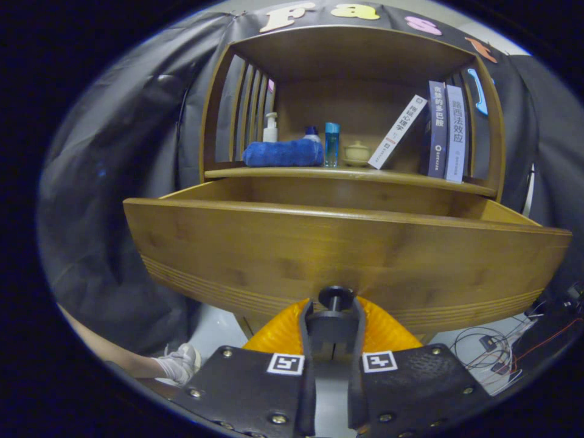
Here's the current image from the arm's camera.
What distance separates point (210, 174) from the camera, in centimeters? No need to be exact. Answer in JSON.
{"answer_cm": 34}
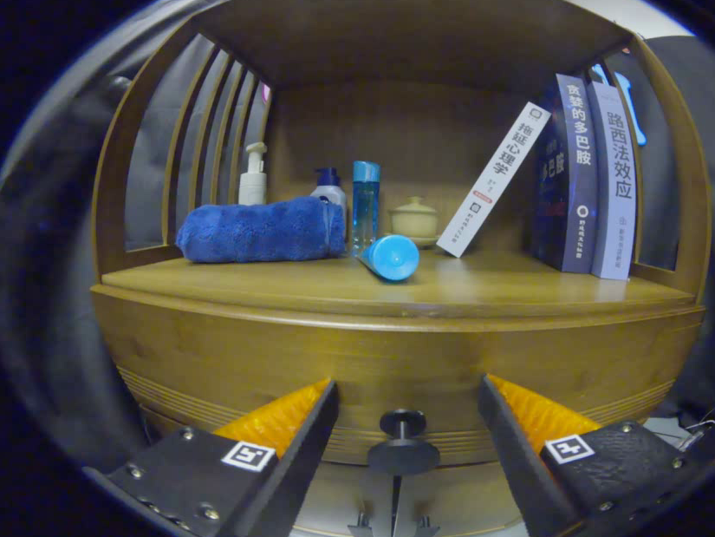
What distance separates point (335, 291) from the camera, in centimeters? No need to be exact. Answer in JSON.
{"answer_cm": 16}
